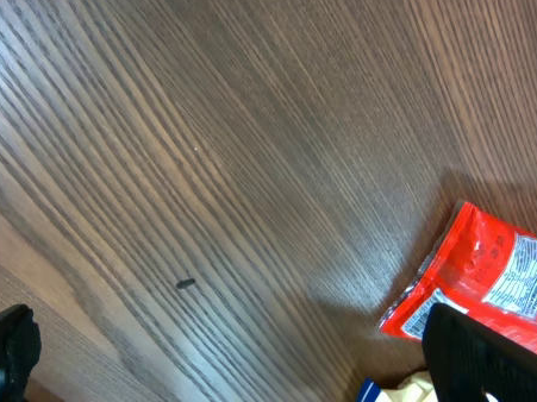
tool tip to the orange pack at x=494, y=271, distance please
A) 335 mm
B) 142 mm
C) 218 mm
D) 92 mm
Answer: C)
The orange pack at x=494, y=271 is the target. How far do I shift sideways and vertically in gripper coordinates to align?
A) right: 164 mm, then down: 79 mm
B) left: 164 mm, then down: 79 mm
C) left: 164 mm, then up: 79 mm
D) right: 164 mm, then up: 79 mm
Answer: A)
